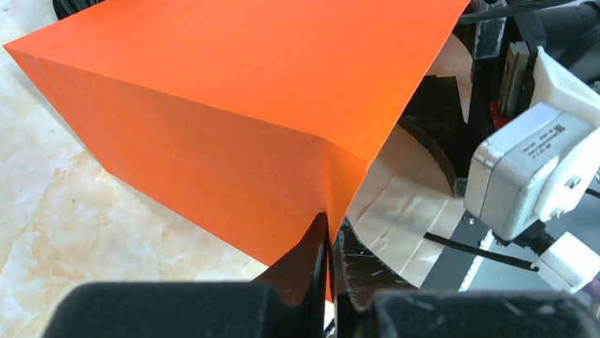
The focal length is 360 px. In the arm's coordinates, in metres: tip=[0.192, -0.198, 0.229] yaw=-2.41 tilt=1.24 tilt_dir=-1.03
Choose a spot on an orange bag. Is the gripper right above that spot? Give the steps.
Orange bag: at (229, 81)
Where the gripper would land: (214, 259)
Offset right in the picture ≈ -0.047 m (as if seen from straight overhead; perspective puts the point's pixel right of the landing spot)
Offset up in the picture ≈ 0.049 m
Picture right, in the arm's axes = (cos(yaw), sin(yaw)) = (cos(-2.41), sin(-2.41)) = (-0.744, -0.668)
Picture up, in the arm's axes = (-sin(yaw), cos(yaw)) = (0.668, -0.744)
Move = offset right · picture right + offset up · picture up = -0.047 · (-0.744, -0.668) + 0.049 · (0.668, -0.744) = (0.068, -0.005) m
Goal = tip + move = (0.192, -0.198) + (0.068, -0.005) = (0.260, -0.203) m
Length of the move = √(0.068² + (-0.005)²) = 0.068 m
Lined up (within 0.02 m)? 0.068 ≥ 0.02, so no
